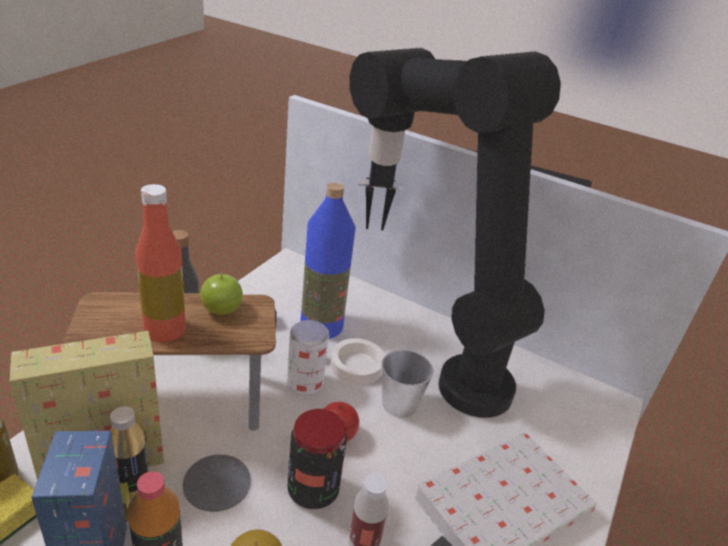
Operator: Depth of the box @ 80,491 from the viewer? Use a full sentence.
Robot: The box @ 80,491 sits 664 mm from the camera.
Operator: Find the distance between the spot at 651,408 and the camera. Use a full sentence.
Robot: The spot at 651,408 has a depth from the camera of 2177 mm.
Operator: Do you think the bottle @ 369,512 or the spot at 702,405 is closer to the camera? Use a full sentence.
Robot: Comparing how far the bottle @ 369,512 and the spot at 702,405 are from the camera, the nearer is the bottle @ 369,512.
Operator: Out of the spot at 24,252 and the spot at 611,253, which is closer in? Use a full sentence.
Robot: In the depth comparison of the spot at 24,252 and the spot at 611,253, the closer one is the spot at 611,253.
